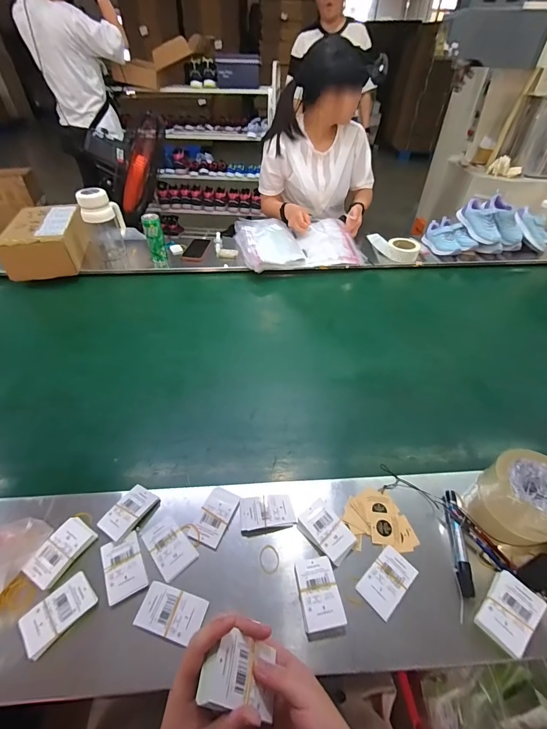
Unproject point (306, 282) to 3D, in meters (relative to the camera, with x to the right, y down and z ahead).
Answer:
(0.104, -0.261, 1.034)

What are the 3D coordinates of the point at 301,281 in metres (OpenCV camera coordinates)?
(0.089, -0.264, 1.040)

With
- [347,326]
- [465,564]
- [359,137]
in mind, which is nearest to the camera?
[465,564]

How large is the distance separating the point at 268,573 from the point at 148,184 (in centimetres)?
174.7

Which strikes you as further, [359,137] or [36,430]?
[359,137]

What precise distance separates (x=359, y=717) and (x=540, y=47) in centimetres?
174.4

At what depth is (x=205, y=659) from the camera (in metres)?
0.270

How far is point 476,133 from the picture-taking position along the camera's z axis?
4.431 feet

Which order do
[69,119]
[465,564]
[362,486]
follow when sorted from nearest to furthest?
[465,564] < [362,486] < [69,119]

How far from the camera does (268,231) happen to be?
1113 millimetres

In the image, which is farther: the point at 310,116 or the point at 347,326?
the point at 310,116

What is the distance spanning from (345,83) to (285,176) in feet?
1.071

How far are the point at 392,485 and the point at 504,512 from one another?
157mm

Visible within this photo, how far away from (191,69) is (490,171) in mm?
1603

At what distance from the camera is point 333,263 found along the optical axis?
1075 millimetres

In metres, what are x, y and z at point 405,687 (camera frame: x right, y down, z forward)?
(0.207, 0.505, 0.509)

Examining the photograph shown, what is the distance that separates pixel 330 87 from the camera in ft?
3.417

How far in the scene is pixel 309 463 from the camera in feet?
1.968

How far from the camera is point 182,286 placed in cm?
105.9

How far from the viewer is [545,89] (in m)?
1.170

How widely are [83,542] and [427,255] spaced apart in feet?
4.006

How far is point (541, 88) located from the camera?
46.16 inches
